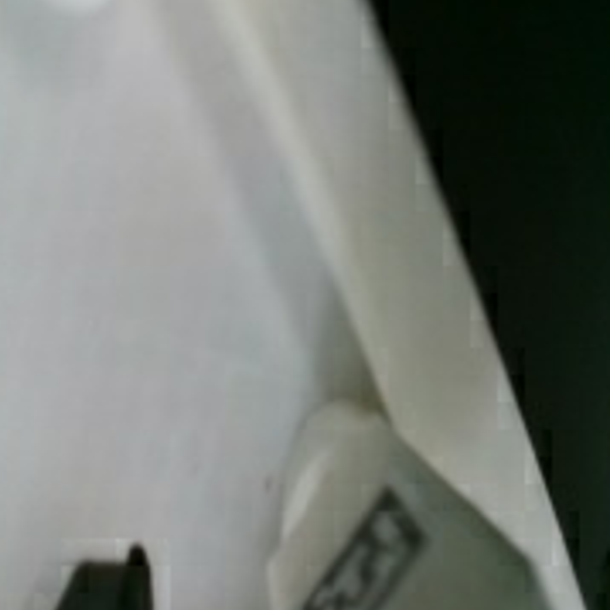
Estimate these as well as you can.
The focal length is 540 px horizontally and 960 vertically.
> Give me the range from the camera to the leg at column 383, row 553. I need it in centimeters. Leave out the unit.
9.0
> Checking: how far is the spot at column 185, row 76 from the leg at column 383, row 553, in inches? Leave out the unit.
3.7
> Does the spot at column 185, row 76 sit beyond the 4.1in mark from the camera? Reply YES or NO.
YES.
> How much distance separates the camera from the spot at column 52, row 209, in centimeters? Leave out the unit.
15.1
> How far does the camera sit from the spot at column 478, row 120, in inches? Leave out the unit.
5.9
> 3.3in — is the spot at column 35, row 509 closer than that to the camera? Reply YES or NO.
NO.
